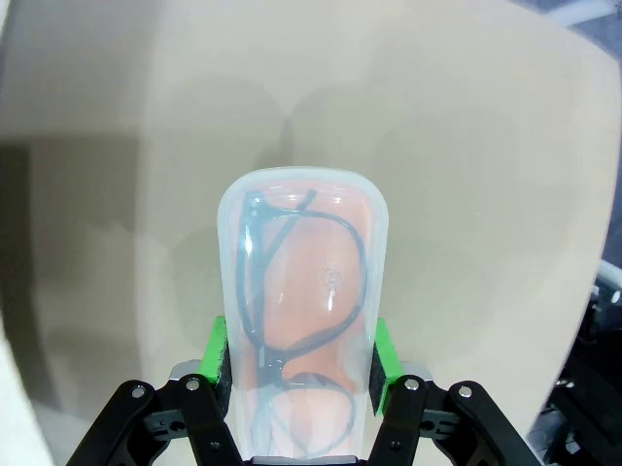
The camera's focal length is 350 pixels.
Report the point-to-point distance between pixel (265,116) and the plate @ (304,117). No plate in view.
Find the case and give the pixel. (302,281)
